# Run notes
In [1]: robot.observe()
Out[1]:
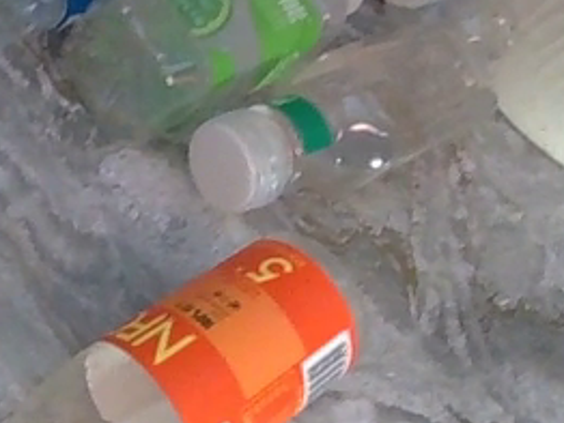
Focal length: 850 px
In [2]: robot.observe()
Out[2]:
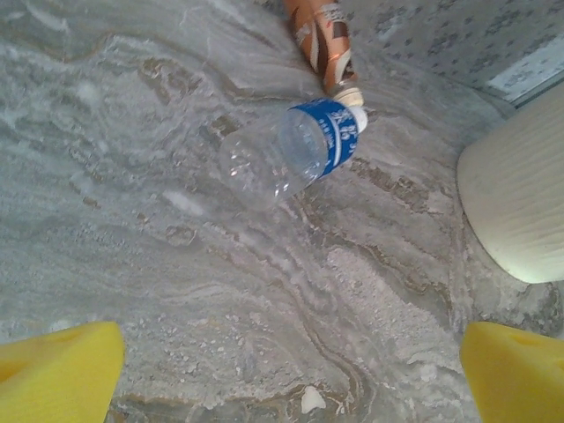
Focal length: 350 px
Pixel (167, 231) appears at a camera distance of 10.0 inches.
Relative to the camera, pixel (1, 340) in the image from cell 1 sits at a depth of 11.5 inches.
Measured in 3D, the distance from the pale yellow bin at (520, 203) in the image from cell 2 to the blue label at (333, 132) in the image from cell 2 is 10.3 inches.
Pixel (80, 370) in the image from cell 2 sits 3.0 inches from the camera.
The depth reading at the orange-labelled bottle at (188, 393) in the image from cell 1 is 10.2 inches.
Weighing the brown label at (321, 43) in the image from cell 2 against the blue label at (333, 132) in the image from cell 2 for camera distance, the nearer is the blue label.
